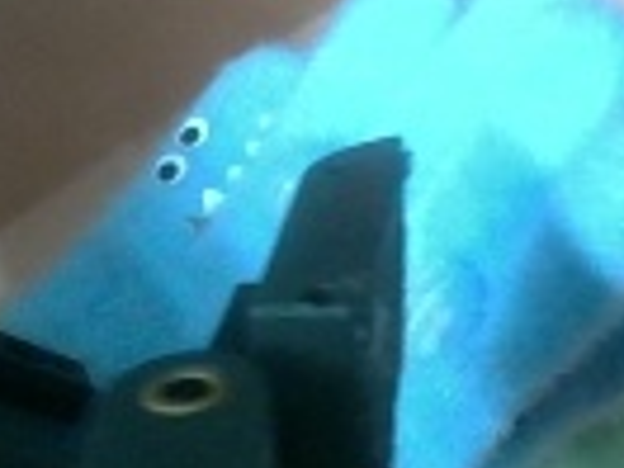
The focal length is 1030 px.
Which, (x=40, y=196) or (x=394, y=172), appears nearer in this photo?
(x=394, y=172)

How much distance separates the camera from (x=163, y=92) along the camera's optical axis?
0.241 m

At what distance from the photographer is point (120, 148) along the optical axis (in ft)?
0.814

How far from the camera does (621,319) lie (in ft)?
0.408

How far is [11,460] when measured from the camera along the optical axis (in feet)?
0.340

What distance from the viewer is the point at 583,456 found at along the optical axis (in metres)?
0.143

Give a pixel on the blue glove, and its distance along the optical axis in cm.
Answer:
(512, 115), 13.5 cm

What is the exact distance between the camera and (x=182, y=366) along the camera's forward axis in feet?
0.242

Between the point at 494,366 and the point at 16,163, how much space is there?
0.484ft

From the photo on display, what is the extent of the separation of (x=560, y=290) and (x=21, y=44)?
135 mm

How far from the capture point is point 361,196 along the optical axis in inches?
3.51

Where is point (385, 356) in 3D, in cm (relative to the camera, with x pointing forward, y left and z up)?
(8.0, -0.6, -0.9)

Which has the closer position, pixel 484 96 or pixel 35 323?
pixel 484 96

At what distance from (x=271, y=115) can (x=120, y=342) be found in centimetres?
4.2

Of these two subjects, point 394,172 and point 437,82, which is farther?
point 437,82

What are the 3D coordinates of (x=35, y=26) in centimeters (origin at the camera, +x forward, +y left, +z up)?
(21.4, 5.5, 4.2)

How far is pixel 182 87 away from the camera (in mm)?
242
